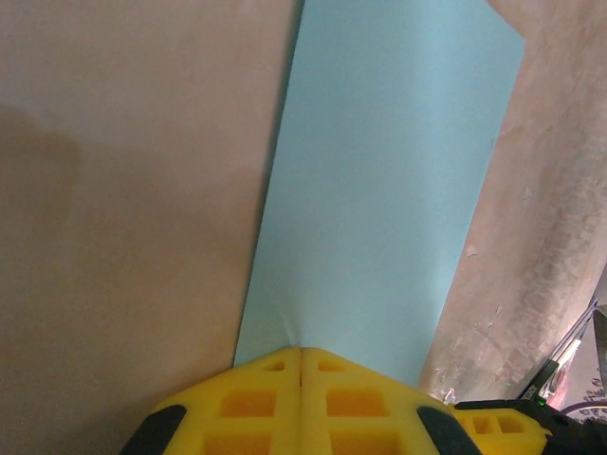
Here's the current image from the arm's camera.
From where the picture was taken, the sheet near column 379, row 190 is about 95mm away.
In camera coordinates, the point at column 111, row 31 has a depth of 46mm.
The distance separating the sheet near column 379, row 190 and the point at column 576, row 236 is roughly 284mm.
